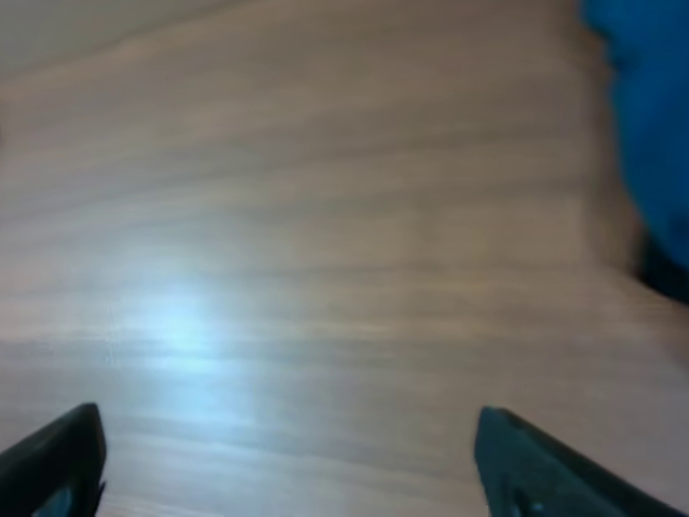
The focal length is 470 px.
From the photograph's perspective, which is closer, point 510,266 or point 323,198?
point 510,266

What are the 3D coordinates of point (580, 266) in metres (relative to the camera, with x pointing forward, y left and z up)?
(0.315, -0.151, -0.005)

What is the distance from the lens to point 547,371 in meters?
0.300

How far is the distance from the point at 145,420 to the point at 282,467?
12.9 cm

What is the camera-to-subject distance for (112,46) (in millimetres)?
573

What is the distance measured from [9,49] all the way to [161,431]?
22.03 inches

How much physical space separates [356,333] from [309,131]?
0.633 feet

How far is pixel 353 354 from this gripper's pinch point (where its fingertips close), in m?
0.248

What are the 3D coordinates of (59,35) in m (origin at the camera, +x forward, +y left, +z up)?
(0.556, 0.364, 0.285)

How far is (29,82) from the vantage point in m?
0.612

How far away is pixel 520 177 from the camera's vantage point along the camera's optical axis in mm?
348

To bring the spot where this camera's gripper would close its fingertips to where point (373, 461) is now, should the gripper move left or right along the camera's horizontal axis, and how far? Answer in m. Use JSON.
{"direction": "right", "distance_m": 0.028}

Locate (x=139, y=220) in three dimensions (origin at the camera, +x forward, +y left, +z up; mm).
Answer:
(452, 207, 38)

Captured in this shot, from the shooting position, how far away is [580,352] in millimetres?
298

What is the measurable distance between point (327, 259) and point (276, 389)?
0.355 feet

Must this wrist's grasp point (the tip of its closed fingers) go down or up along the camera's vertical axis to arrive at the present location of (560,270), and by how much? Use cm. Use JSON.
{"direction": "up", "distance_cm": 2.7}

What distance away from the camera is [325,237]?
380mm

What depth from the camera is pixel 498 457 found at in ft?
0.291

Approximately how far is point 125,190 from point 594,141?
0.428 m

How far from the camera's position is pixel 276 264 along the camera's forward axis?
0.385m

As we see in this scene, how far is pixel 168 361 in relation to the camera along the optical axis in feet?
1.260

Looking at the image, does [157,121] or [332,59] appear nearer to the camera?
[332,59]

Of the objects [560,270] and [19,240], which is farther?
[19,240]

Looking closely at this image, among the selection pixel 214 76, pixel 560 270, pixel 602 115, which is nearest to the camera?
pixel 560 270

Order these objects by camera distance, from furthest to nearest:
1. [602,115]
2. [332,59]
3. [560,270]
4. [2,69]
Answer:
1. [2,69]
2. [332,59]
3. [602,115]
4. [560,270]

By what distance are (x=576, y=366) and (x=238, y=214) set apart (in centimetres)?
28.5

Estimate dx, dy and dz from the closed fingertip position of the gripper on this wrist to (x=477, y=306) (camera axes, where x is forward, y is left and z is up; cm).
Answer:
(23.1, -9.8, 0.2)
